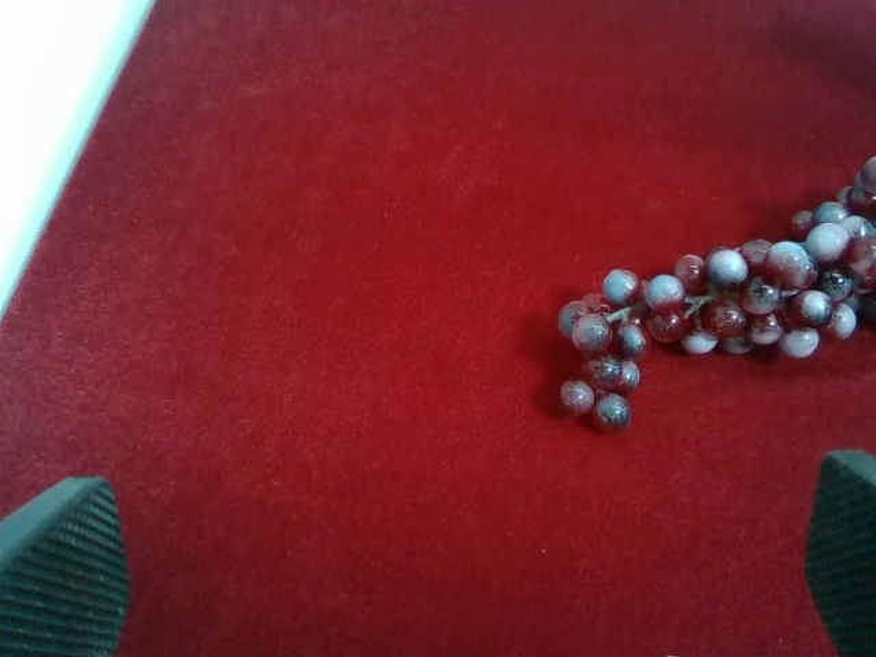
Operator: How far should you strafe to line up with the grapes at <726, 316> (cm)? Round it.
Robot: Right by 13 cm
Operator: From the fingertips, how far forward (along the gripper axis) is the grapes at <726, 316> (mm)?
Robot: About 264 mm
